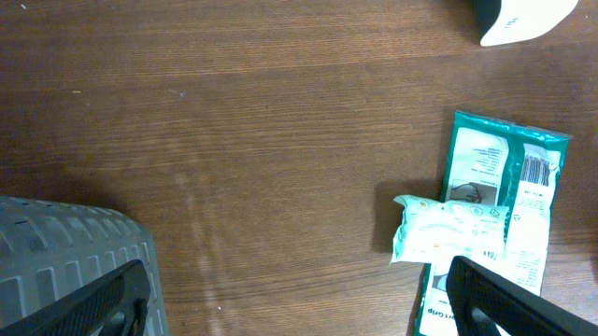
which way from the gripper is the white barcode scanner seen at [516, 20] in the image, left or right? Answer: right
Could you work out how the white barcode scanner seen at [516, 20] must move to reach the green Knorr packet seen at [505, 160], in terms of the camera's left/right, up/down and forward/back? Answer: left 0 mm, then down 158 mm, then forward 17 mm
